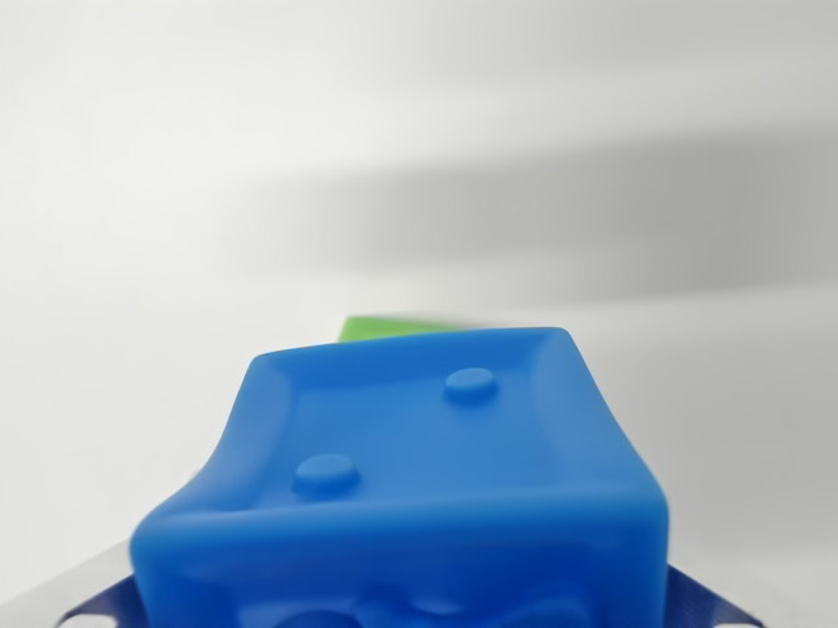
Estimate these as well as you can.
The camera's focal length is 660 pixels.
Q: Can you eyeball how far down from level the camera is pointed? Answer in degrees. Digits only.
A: 73
